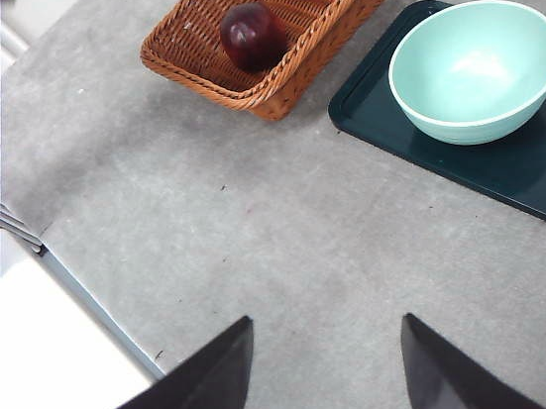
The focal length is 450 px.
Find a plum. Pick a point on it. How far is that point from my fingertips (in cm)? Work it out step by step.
Where the fingertips would meet: pixel (328, 329), depth ≈ 12.3 cm
Plum: pixel (254, 36), depth ≈ 44.1 cm
Forward = object depth − fingertip depth = 44.1 − 12.3 = 31.8 cm
Right of the fingertips ≈ -7.1 cm
Down from the fingertips ≈ -21.3 cm
Distance = √(forward² + right² + down²) = √(31.8² + (-7.1)² + (-21.3)²) = 38.9 cm
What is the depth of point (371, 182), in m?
0.38
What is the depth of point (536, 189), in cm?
32.5
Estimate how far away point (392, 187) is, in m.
0.37
